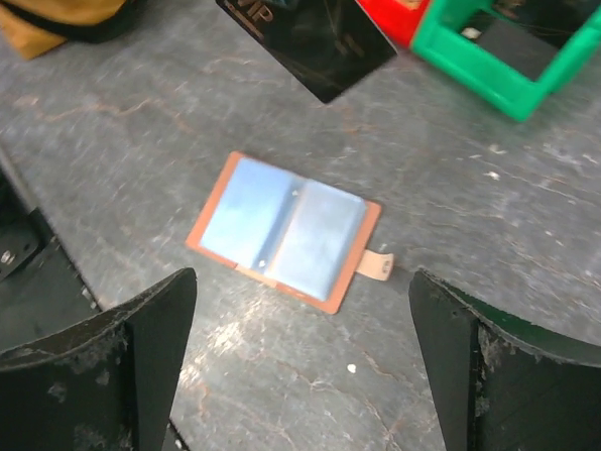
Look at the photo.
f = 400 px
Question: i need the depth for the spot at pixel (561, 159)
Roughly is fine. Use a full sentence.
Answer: Along the camera's viewing axis, the spot at pixel (561, 159) is 0.33 meters out.

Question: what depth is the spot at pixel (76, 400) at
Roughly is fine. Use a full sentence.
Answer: The depth of the spot at pixel (76, 400) is 0.07 meters.

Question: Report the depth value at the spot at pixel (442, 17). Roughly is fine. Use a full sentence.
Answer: The picture puts the spot at pixel (442, 17) at a depth of 0.34 meters.

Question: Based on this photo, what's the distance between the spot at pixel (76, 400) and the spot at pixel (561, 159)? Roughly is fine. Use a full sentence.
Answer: The spot at pixel (561, 159) lies at a distance from the spot at pixel (76, 400) of about 0.38 meters.

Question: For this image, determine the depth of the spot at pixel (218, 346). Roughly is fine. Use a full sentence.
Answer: The z-distance from the camera to the spot at pixel (218, 346) is 0.35 meters.

